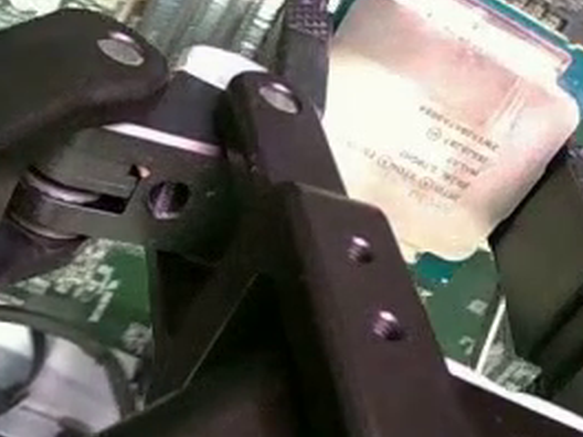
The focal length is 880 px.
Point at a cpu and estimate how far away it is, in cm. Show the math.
Pixel: (451, 126)
Edges: (329, 47), (538, 178)
Span in pixels = √((538 - 329)² + (178 - 47)²) = 247 px
True span ≈ 4.2 cm
Depth = focal length × true span / span in pixels = 880 × 4.2 / 247 = 15.0 cm
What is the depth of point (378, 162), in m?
0.148
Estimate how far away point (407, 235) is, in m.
0.156
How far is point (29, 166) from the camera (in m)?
0.099
